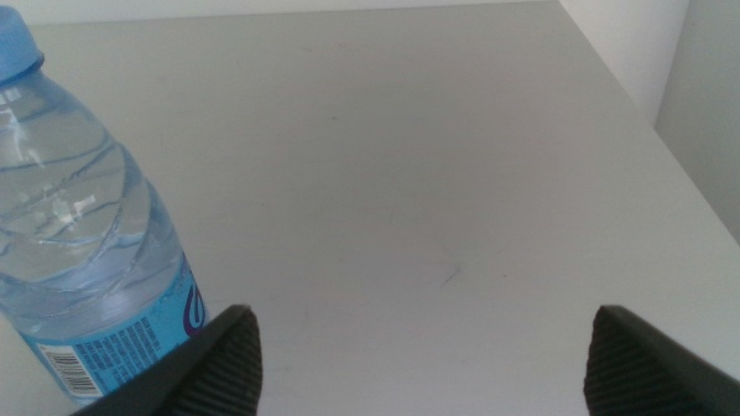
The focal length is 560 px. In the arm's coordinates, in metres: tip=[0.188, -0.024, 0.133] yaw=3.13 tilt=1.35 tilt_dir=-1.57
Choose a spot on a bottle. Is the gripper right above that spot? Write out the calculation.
Bottle: pixel (103, 303)
Where the gripper would land: below the image
Offset right in the image ~ -0.106 m
Offset up in the image ~ 0.054 m
Image right, in the arm's axes = (cos(yaw), sin(yaw)) = (cos(3.13), sin(3.13)) = (-1.000, 0.012)
Image up, in the arm's axes = (-sin(yaw), cos(yaw)) = (-0.012, -1.000)
Move = offset right * image right + offset up * image up = -0.106 * (-1.000, 0.012) + 0.054 * (-0.012, -1.000) = (0.105, -0.055) m
New position = tip + move = (0.188, -0.024) + (0.105, -0.055) = (0.293, -0.079) m
Length of the move = sqrt(0.105**2 + (-0.055)**2) = 0.119 m
Lined up (within 0.02 m)? 0.119 >= 0.02, so no
